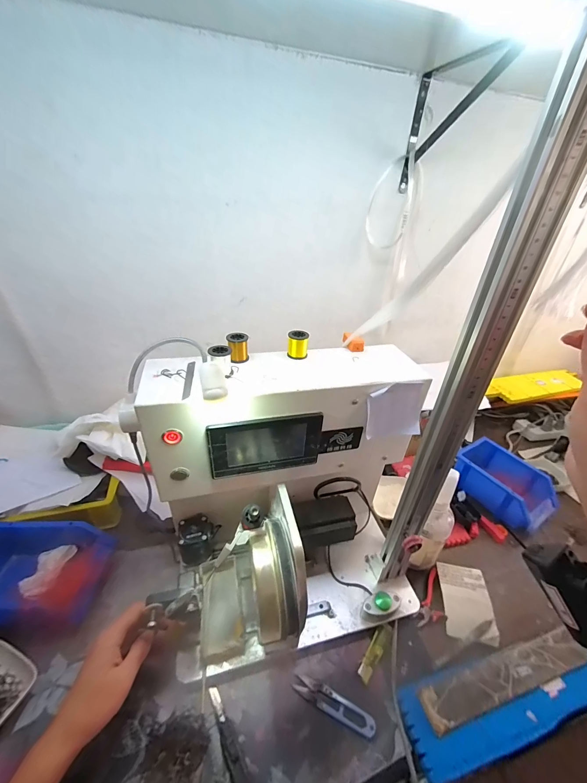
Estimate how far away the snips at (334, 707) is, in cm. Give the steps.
Endpoints: (294, 677), (375, 733)
Actual size ≈ 12.2 cm
Size in the image = sqrt((375 - 294)^2 + (733 - 677)^2) = 98 px
Focal length ≈ 310 px
Distance from the camera = focal length * actual size / size in the image = 310 * 12.2 / 98 = 38.6 cm
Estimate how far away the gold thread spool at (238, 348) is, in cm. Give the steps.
Endpoints: (237, 332), (237, 363)
Actual size ≈ 4.0 cm
Size in the image = 363 - 332 = 31 px
Distance from the camera = focal length * actual size / size in the image = 310 * 4.0 / 31 = 40.0 cm
